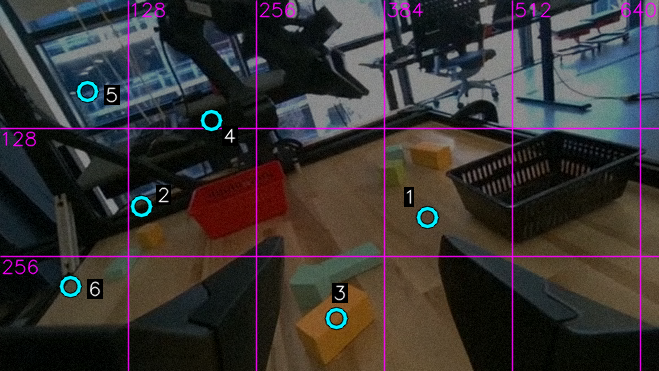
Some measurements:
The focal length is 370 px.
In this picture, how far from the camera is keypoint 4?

Keypoint 4 lies at roughly 97.5 centimetres from the camera.

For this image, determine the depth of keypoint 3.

In this image, the depth of keypoint 3 is roughly 29.9 centimetres.

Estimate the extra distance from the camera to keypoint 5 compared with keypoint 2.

The depth gap between keypoint 2 and the farther keypoint 5 is 248.5 centimetres.

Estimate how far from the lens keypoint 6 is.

The z-distance from the camera to keypoint 6 is 55.7 centimetres.

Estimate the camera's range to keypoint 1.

Keypoint 1 is at a depth of 45.7 centimetres.

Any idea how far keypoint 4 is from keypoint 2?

Going straight from keypoint 4 to keypoint 2 covers 31.5 centimetres.

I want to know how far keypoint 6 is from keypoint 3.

Keypoint 6 and keypoint 3 are 48.1 centimetres apart.

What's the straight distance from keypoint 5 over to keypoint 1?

A straight line from keypoint 5 to keypoint 1 would be 370.9 centimetres long.

